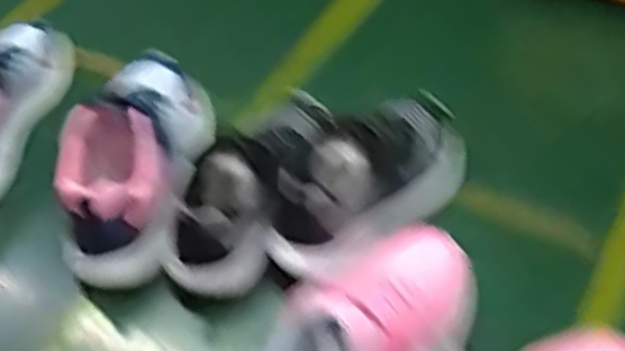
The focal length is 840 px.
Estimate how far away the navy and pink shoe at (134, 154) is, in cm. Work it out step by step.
Opposite edges: (170, 56), (77, 278)
Physical size across the view ≈ 22.0 cm
Apparent size = √((170 - 77)² + (278 - 56)²) = 241 px
Distance from the camera = focal length × physical size / apparent size = 840 × 22.0 / 241 = 76.7 cm
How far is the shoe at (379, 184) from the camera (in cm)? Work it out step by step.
Opposite edges: (267, 250), (464, 141)
Physical size across the view ≈ 19.3 cm
Apparent size = √((464 - 267)² + (250 - 141)²) = 225 px
Distance from the camera = focal length × physical size / apparent size = 840 × 19.3 / 225 = 72.1 cm
